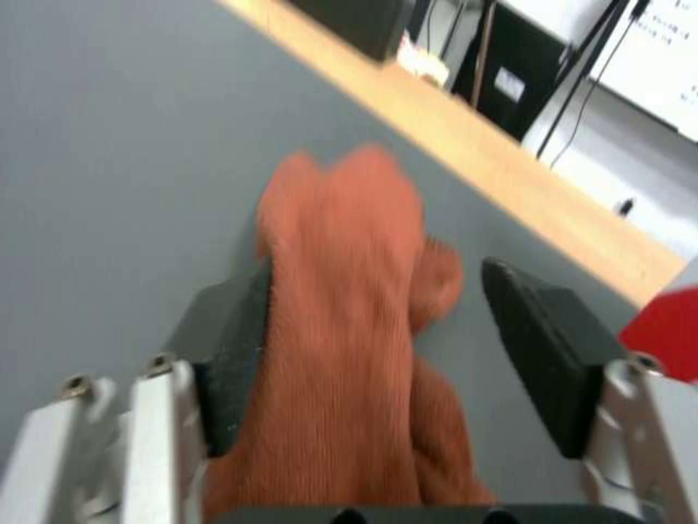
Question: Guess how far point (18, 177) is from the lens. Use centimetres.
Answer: Close to 17.4 centimetres.

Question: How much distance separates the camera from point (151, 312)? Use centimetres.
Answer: Approximately 15.7 centimetres.

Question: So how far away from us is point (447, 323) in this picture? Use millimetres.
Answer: Maybe 235 millimetres.

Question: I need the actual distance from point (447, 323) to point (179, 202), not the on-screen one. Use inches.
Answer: I'd say 6.9 inches.

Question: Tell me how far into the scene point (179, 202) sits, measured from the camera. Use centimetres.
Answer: Around 20.7 centimetres.

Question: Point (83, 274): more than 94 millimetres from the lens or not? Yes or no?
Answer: Yes.

